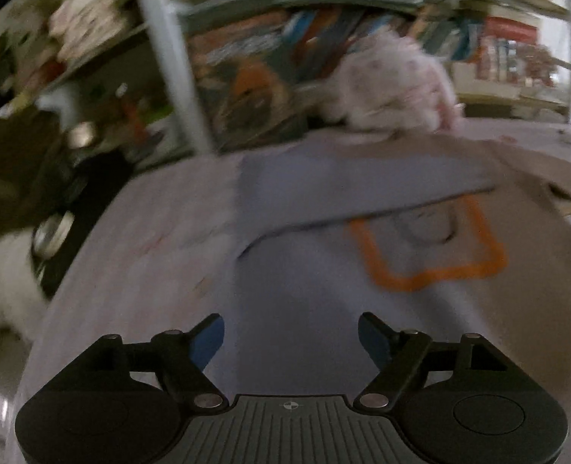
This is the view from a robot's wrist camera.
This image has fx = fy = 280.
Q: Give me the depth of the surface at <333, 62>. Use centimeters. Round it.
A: approximately 48 centimeters
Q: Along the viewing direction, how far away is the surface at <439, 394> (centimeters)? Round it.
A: approximately 5 centimeters
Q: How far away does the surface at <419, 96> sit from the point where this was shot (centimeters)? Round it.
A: approximately 37 centimeters
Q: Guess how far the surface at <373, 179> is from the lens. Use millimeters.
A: approximately 295 millimeters
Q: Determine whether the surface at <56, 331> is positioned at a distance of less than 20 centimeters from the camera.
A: no
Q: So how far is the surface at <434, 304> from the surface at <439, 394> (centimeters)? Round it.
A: approximately 14 centimeters
